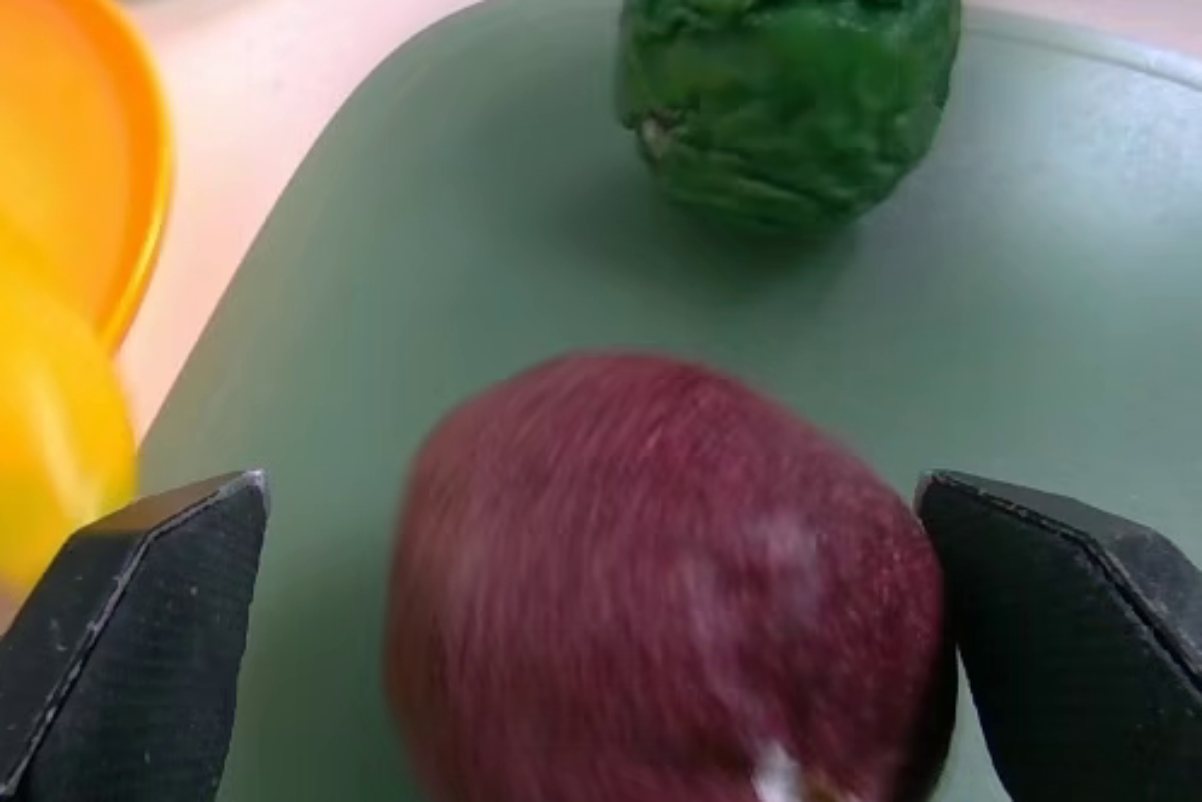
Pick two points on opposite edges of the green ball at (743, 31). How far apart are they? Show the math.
Real size ≈ 5.1 cm
Endpoints: (621, 25), (956, 42)
Size in pixels = √((956 − 621)² + (42 − 25)²) = 335 px
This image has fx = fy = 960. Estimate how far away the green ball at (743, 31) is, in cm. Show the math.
Depth = focal length × real size ÷ size in pixels = 960 × 5.1 ÷ 335 = 14.6 cm
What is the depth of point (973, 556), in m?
0.091
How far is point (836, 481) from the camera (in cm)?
8.8
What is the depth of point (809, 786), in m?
0.077
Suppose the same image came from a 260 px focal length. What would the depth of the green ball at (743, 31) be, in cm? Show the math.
Depth = focal length × real size ÷ size in pixels = 260 × 5.1 ÷ 335 = 4.0 cm
